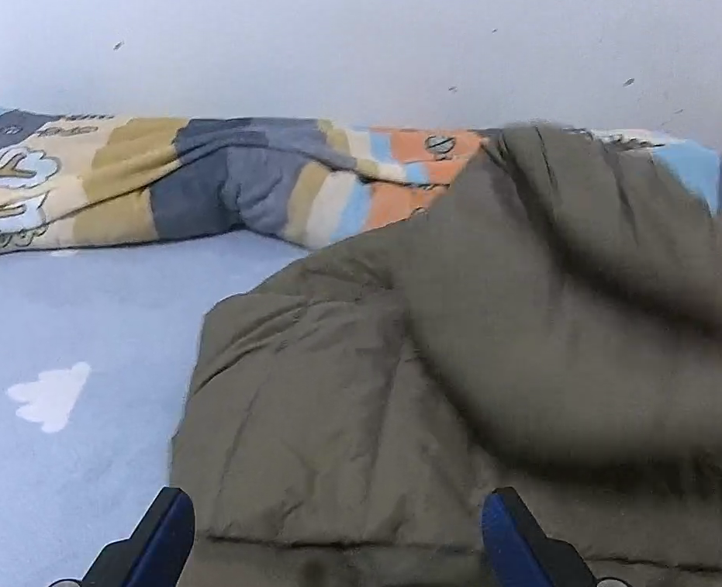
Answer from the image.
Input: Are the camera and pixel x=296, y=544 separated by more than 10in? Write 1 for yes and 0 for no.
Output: 0
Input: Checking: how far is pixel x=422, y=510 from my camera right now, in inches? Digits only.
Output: 8.1
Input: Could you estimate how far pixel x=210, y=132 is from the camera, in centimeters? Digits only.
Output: 56.0
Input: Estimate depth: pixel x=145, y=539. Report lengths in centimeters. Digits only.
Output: 7.7
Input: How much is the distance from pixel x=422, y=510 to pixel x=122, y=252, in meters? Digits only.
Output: 0.497
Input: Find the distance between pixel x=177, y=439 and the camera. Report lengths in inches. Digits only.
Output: 9.4
